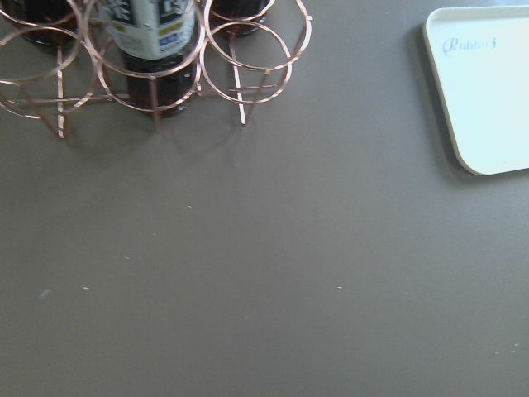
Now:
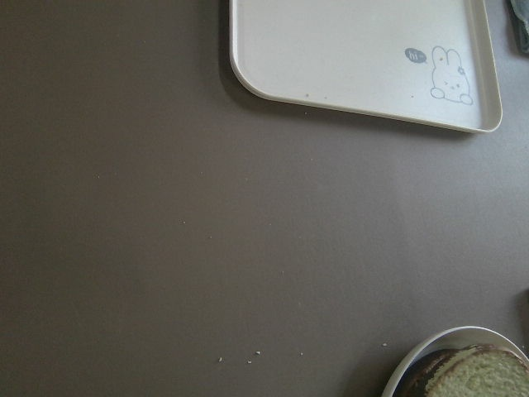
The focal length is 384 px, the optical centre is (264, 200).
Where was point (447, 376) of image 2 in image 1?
out of view
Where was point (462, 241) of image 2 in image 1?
out of view
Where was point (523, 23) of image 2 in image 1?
out of view
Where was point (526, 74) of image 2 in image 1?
out of view
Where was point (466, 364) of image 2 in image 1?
out of view
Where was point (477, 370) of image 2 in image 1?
out of view
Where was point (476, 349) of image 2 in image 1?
out of view
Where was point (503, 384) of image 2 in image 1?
out of view
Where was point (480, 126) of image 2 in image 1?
out of view
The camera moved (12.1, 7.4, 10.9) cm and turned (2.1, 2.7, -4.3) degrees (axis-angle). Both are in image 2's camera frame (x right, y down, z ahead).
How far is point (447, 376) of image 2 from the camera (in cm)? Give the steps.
In image 1: out of view, so can't triangulate
Depth: about 28.6 cm
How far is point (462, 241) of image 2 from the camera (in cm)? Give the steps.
In image 1: out of view, so can't triangulate
Depth: about 37.5 cm
